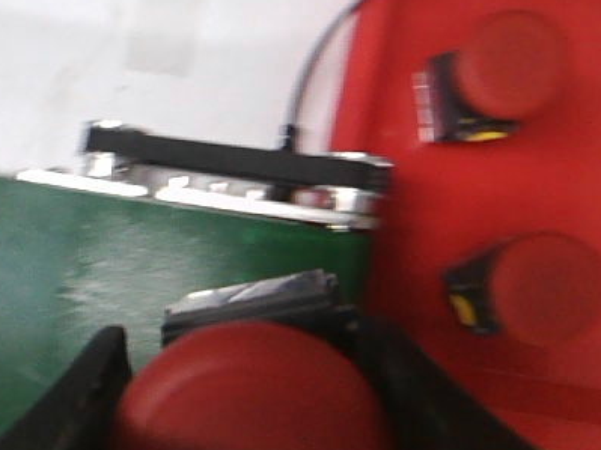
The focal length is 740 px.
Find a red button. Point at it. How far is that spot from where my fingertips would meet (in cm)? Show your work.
Where the fingertips would meet: at (256, 381), depth ≈ 11.7 cm
Red button: at (511, 63), depth ≈ 25.6 cm
Ahead = object depth − fingertip depth = 25.6 − 11.7 = 13.9 cm
Right of the fingertips ≈ 9.1 cm
Down from the fingertips ≈ -7.1 cm
Straight-line distance = √(ahead² + right² + down²) = √(13.9² + 9.1² + (-7.1)²) = 18.1 cm
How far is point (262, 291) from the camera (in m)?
0.12
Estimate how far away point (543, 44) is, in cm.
25.7
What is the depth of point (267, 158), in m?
0.27
